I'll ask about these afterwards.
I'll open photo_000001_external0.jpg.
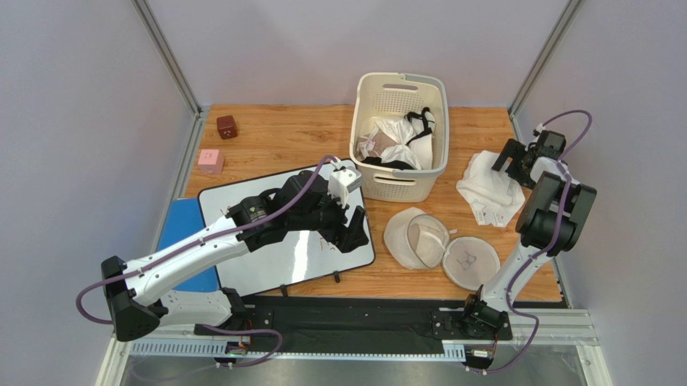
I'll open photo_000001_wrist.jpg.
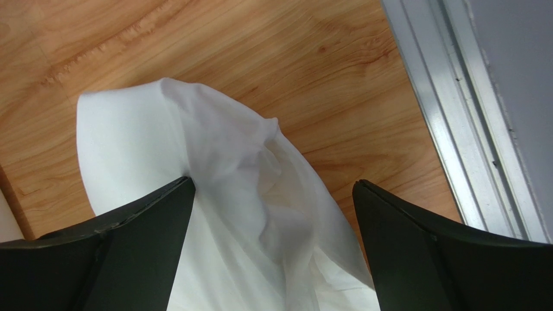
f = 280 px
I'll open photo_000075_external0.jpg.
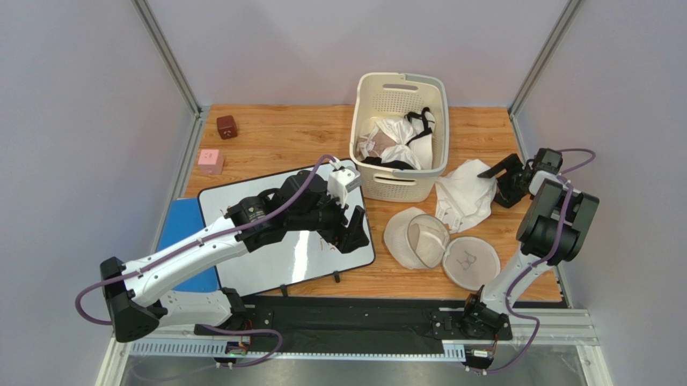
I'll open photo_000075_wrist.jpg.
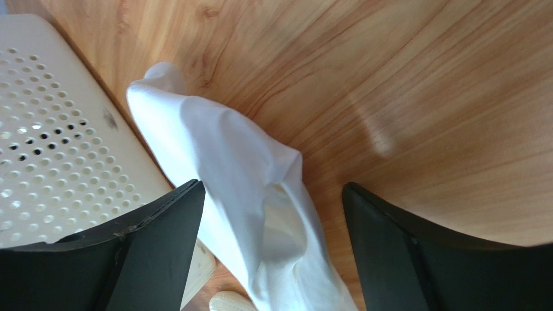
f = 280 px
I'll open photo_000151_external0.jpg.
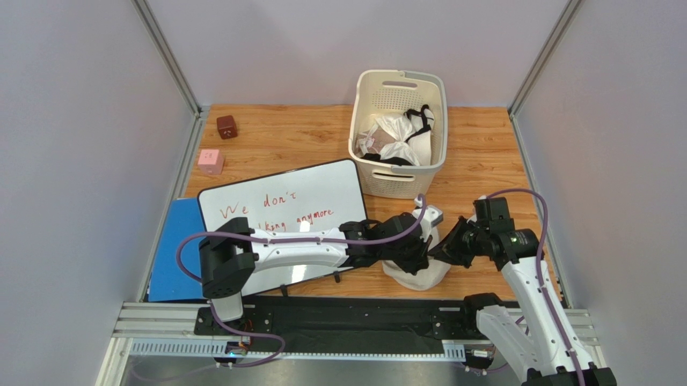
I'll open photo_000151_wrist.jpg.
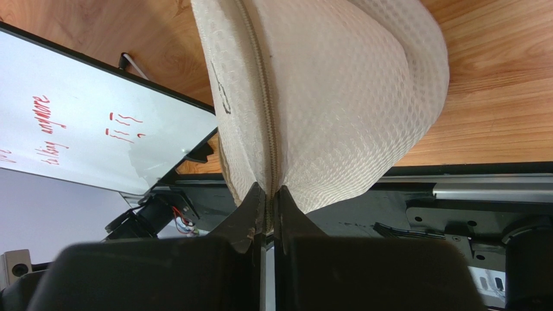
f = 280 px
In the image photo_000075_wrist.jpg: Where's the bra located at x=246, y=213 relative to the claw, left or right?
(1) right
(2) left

(2)

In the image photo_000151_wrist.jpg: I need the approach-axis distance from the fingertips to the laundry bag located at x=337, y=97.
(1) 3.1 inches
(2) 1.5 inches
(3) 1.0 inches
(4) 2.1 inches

(3)

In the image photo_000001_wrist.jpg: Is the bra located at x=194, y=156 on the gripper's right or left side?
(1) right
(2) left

(2)

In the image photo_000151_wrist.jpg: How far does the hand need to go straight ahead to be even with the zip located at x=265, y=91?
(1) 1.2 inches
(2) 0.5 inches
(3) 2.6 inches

(2)

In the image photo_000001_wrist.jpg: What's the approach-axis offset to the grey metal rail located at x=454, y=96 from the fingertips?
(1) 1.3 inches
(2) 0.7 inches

(1)

